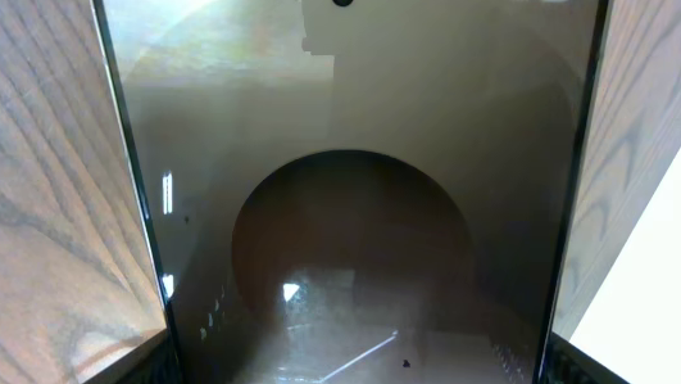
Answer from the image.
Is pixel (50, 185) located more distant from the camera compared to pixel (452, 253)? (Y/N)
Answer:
Y
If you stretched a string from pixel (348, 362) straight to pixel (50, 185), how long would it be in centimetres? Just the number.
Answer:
18.3
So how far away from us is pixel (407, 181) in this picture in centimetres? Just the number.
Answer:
8.1
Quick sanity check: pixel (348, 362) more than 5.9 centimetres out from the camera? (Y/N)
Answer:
Y
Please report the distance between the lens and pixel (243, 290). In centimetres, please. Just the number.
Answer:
9.3
